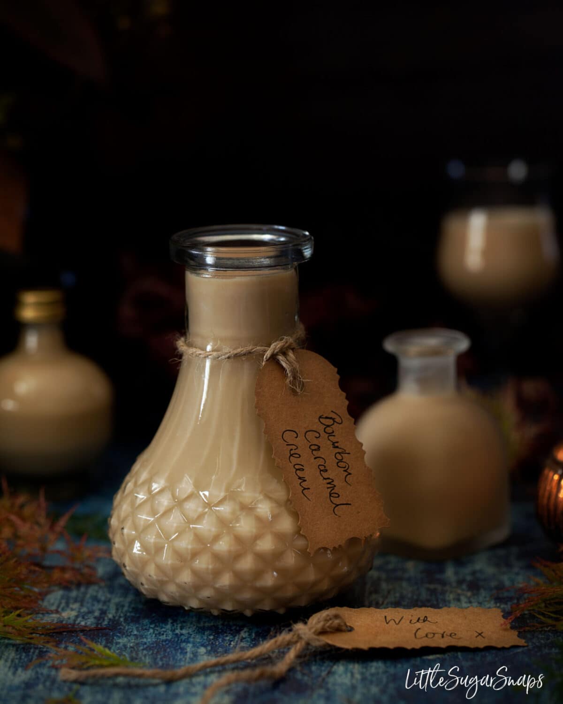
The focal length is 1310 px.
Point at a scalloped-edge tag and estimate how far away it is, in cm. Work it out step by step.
Position in the image: (423, 629)
Endpoints: (319, 634), (517, 633)
Size in the image = sqrt((517 - 319)^2 + (634 - 633)^2) = 198 px
Actual size: about 7.1 cm
Depth = focal length * actual size / size in the image = 1310 * 7.1 / 198 = 47.0 cm
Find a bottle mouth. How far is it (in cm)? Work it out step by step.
Position in the image: (240, 247)
Endpoints: (170, 248), (312, 246)
Size in the image = sqrt((312 - 170)^2 + (248 - 246)^2) = 142 px
Actual size: about 5.3 cm
Depth = focal length * actual size / size in the image = 1310 * 5.3 / 142 = 48.9 cm
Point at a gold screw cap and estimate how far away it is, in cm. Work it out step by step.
Position in the image: (40, 305)
Endpoints: (15, 307), (64, 304)
Size in the image = sqrt((64 - 15)^2 + (307 - 304)^2) = 49 px
Actual size: about 2.3 cm
Depth = focal length * actual size / size in the image = 1310 * 2.3 / 49 = 61.5 cm
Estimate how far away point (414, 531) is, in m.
0.54
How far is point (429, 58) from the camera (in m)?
0.78
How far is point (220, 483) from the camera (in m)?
0.47
